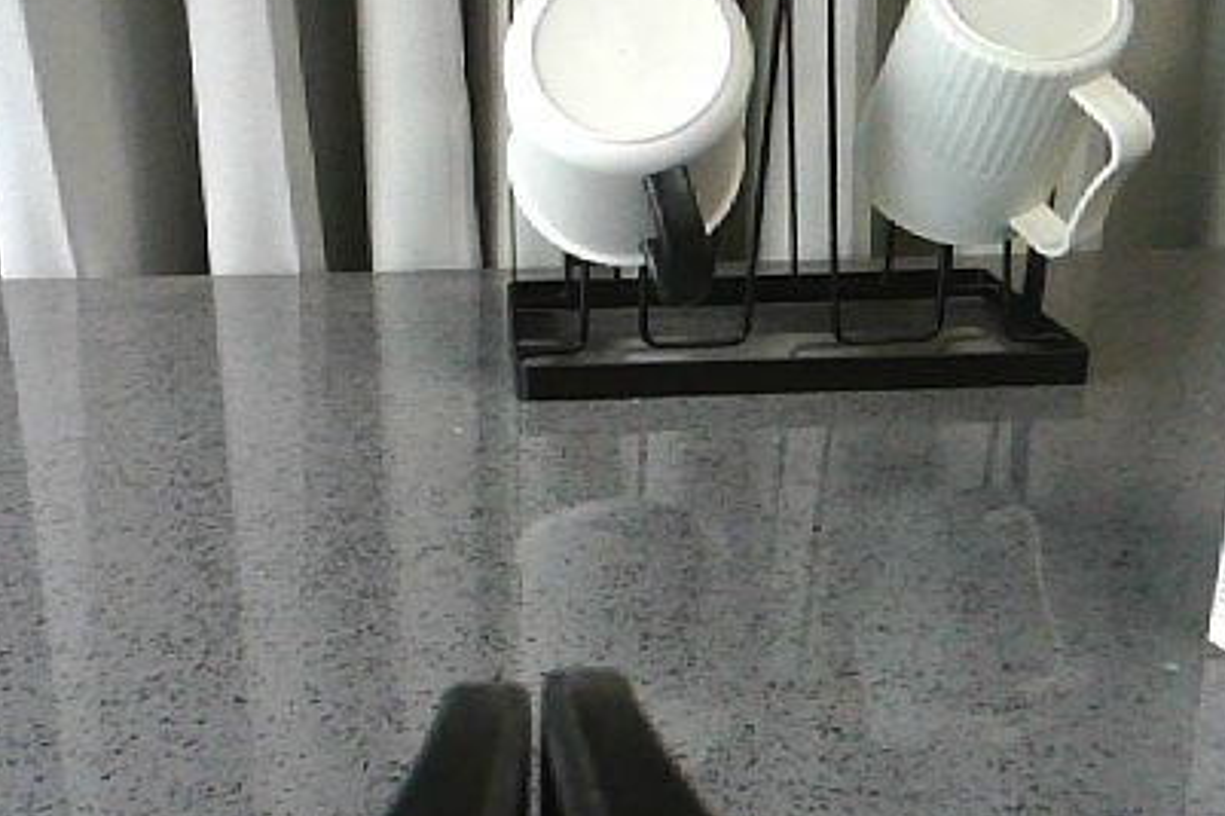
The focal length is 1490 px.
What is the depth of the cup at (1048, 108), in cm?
52.2
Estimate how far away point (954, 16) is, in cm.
52.4
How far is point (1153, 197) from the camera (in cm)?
82.7
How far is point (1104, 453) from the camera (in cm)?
52.2
